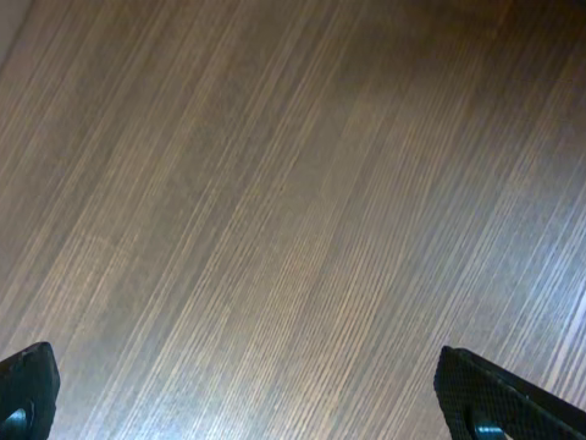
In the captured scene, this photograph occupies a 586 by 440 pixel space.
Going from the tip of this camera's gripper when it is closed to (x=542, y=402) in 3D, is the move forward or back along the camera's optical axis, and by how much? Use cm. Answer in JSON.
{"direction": "back", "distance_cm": 2.5}

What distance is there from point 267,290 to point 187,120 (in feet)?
0.511

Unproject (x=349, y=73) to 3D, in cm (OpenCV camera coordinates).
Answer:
(4.5, -11.7, 32.2)

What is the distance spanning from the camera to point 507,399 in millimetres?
74

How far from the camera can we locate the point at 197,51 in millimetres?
332

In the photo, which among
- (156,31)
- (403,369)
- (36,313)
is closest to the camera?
(403,369)

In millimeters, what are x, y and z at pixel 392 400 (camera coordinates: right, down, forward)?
(71, 130, 293)

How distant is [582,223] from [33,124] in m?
0.448

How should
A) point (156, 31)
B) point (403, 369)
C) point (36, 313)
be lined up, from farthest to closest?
point (156, 31) → point (36, 313) → point (403, 369)

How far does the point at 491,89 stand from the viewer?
314 mm

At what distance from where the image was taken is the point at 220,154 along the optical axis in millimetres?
321

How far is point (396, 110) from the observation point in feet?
1.037

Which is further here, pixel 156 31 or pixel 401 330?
pixel 156 31

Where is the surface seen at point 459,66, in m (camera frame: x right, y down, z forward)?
(0.128, -0.119, 0.317)

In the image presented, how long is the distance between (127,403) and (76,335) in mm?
70

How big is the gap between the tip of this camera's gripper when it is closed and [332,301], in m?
0.213

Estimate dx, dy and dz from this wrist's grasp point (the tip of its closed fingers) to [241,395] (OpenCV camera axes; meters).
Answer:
(-0.031, 0.099, 0.204)

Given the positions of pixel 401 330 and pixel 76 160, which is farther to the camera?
pixel 76 160

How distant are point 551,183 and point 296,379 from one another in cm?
23.5

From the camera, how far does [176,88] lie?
0.330 m

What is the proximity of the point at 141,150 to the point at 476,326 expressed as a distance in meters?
0.294

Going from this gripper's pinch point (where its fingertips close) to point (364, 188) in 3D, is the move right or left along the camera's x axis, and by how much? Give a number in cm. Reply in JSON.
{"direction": "right", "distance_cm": 6.3}

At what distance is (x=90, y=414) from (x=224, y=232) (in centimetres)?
18.2

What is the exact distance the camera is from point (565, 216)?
30.0cm

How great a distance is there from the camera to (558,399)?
0.235ft

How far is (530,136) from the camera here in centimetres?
30.8

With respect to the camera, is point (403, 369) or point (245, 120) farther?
point (245, 120)
